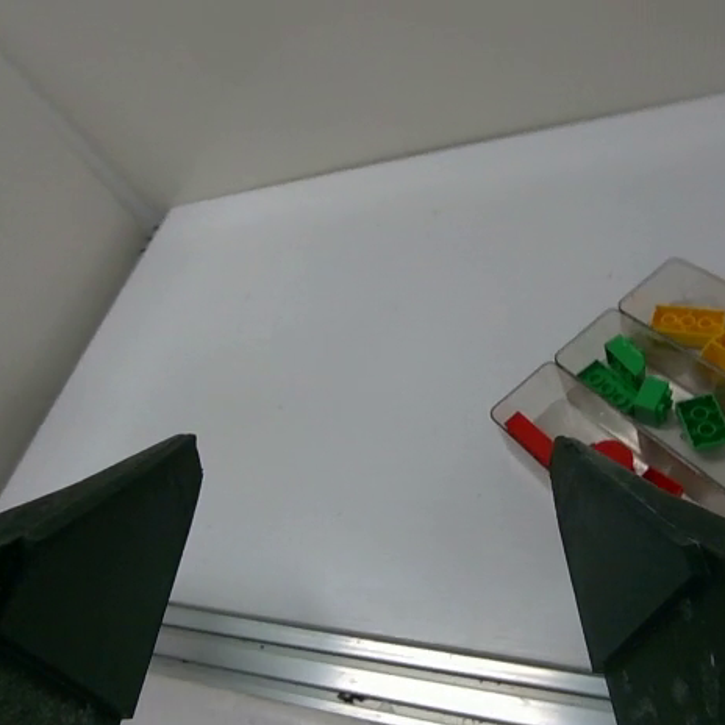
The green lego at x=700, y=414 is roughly 1.3 in across.
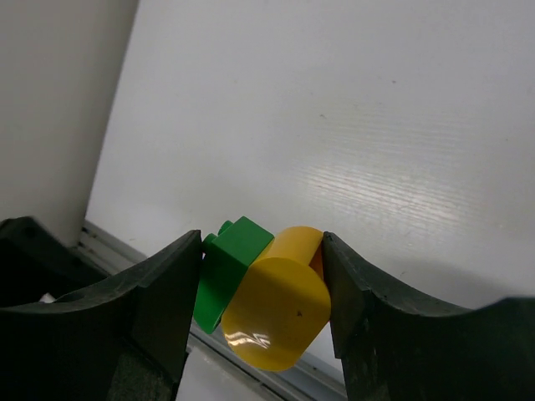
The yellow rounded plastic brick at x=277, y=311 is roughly 1.5 in across.
